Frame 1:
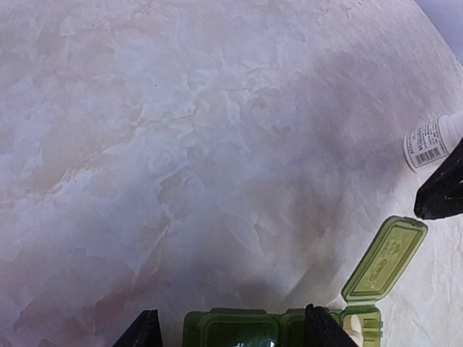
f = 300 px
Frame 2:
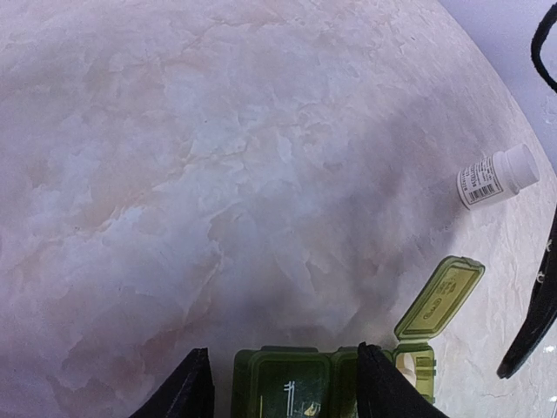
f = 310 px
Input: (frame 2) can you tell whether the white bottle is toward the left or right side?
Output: right
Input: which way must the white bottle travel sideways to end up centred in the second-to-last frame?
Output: left
